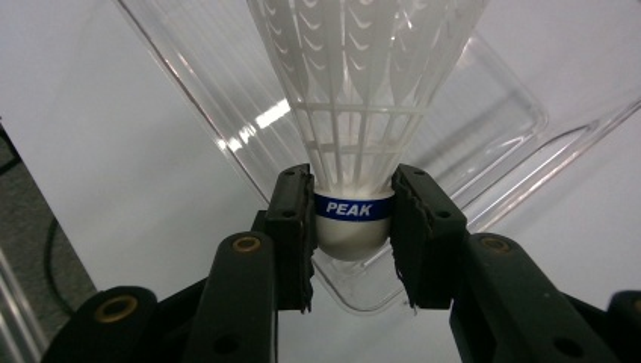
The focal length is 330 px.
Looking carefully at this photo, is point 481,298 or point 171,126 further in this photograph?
point 171,126

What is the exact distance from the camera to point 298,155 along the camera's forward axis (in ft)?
0.626

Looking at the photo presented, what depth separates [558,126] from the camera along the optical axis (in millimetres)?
191

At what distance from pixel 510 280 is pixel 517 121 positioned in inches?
6.40

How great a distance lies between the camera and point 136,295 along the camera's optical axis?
0.198ft

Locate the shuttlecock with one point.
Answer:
(356, 114)

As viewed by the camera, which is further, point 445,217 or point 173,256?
point 173,256

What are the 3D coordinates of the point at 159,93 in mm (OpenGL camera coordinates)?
(-97, 54, -197)

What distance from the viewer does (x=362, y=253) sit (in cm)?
9.2

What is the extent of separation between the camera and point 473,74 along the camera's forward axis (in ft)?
0.638

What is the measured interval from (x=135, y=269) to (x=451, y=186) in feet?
0.609

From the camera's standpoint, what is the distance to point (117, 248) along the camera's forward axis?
18.6cm

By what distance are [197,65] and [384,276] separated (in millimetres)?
166

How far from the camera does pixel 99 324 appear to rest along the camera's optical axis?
54 mm

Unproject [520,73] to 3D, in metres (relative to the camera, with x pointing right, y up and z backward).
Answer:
(0.120, 0.065, -0.195)

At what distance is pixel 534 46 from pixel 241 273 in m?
0.221

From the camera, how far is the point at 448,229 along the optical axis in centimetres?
7.4

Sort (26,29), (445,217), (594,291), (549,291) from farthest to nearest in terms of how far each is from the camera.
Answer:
(26,29) → (594,291) → (445,217) → (549,291)
